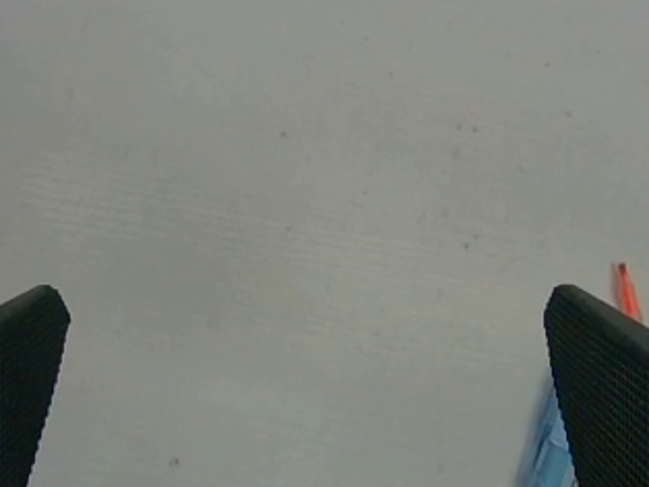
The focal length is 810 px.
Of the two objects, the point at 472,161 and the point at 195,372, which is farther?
the point at 472,161

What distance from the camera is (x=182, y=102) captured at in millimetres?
374

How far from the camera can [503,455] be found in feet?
1.230

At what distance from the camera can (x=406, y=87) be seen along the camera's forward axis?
395 millimetres

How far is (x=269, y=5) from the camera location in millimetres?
389

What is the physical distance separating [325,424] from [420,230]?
100 millimetres

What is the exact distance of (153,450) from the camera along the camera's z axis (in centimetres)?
34.9

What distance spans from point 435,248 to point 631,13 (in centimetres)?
17.4

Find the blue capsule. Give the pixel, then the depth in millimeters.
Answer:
[544, 471], 366 millimeters

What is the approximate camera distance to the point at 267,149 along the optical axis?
37.8cm

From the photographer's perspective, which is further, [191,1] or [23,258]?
[191,1]

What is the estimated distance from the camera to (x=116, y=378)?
351 millimetres

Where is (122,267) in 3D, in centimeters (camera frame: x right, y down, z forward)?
(-8.9, 1.0, 35.8)

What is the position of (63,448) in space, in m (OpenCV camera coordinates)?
(-0.109, 0.086, 0.342)

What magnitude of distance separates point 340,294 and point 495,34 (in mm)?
157

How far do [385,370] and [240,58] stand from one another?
162 millimetres

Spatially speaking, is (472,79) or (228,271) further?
(472,79)

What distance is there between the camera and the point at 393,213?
384 mm
